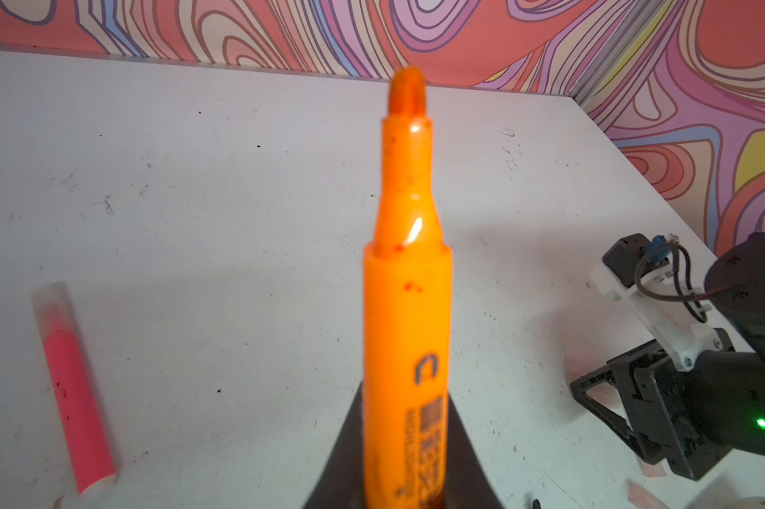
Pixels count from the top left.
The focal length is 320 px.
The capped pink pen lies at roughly 201mm from the camera.
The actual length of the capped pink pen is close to 137mm.
